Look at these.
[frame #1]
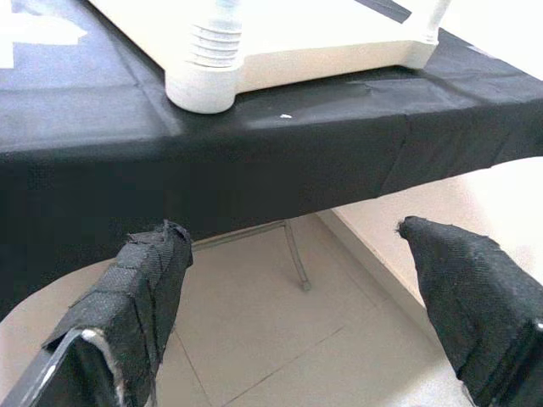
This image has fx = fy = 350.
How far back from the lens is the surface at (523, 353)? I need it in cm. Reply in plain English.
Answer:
Roughly 6.2 centimetres from the viewpoint.
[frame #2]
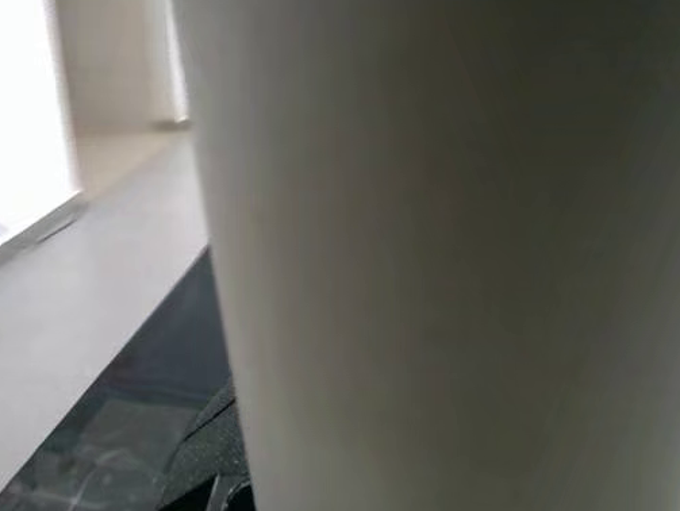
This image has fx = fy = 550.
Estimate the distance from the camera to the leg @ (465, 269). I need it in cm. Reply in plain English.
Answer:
Roughly 4.7 centimetres.
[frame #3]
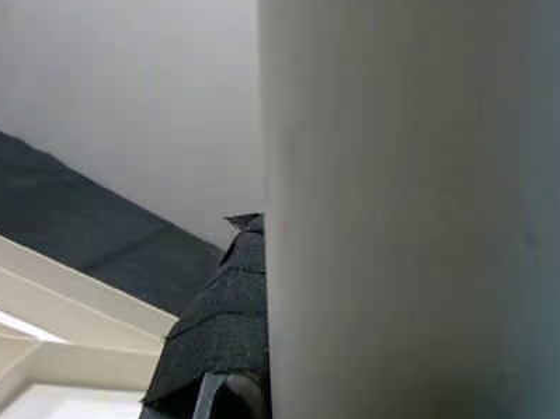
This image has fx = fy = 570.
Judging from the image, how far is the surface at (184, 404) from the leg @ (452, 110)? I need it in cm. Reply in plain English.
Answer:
Best guess: 4.3 centimetres.
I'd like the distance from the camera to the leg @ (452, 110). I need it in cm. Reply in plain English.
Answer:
4.9 centimetres from the camera.
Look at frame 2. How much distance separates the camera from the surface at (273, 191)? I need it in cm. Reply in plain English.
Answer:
That's 5.1 centimetres.
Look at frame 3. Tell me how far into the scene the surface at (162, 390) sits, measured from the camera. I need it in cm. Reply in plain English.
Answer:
Somewhere near 6.7 centimetres.
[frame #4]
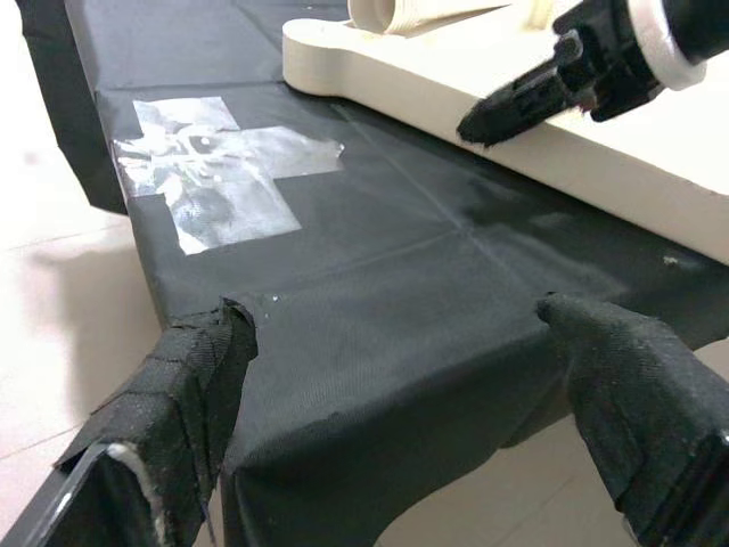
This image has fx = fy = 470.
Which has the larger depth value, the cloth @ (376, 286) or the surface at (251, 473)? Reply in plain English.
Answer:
The cloth @ (376, 286) is deeper.
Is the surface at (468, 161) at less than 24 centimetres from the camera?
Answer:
no
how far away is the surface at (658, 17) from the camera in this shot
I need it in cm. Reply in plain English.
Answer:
Roughly 18.2 centimetres from the viewpoint.
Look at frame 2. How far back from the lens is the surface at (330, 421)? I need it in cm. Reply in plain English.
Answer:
Roughly 5.8 centimetres from the viewpoint.
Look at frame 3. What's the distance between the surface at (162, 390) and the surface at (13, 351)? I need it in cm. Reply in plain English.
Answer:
My estimate is 40.7 centimetres.
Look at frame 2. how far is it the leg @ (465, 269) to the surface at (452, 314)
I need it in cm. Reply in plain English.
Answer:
0.4 centimetres
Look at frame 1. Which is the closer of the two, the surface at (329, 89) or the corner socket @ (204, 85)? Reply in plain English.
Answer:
The corner socket @ (204, 85) is nearer.
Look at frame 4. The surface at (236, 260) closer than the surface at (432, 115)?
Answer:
yes
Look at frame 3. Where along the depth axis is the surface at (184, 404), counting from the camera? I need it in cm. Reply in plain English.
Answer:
The camera is 6.6 centimetres from the surface at (184, 404).
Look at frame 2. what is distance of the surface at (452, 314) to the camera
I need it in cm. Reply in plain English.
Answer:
Approximately 4.8 centimetres.
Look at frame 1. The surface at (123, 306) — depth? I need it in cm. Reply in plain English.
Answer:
Approximately 6.4 centimetres.
